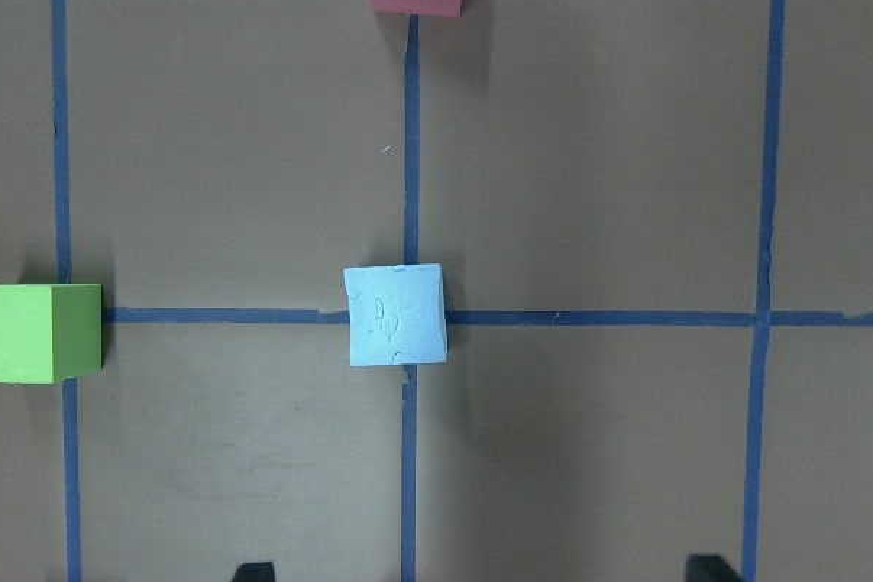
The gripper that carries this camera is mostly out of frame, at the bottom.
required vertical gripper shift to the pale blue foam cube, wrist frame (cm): 4.8 up
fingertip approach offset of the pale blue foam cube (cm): 24.8
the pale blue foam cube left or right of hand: left
